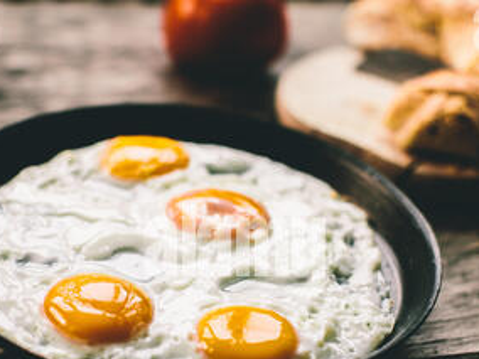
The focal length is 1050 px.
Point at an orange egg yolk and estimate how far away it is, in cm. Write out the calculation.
Pixel: (98, 309)
Endpoints: (44, 304), (152, 314)
Size in the image = sqrt((152 - 44)^2 + (314 - 304)^2) = 108 px
Real size ≈ 4.3 cm
Depth = focal length * real size / size in the image = 1050 * 4.3 / 108 = 41.8 cm
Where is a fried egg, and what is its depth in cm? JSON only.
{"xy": [176, 267], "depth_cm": 44.5}
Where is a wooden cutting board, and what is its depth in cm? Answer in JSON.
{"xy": [360, 113], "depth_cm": 59.5}
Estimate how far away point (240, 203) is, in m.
0.482
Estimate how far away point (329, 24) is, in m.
0.786
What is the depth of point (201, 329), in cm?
41.4
